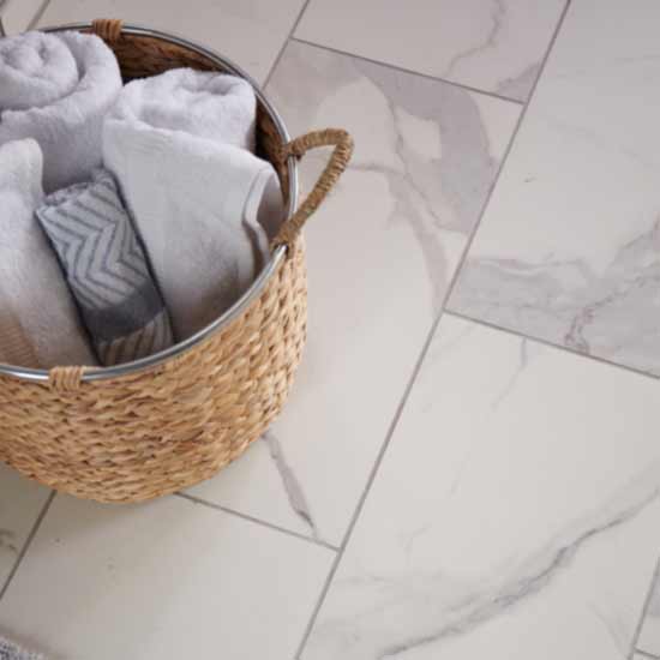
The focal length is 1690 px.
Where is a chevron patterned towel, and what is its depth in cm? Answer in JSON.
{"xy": [107, 270], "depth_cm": 163.7}
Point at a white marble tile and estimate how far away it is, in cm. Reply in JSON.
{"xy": [365, 274], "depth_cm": 192.9}
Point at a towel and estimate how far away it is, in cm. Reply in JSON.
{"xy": [192, 198], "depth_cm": 160.9}
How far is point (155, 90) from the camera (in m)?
1.671
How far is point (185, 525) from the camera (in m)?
1.801
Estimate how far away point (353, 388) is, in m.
1.863
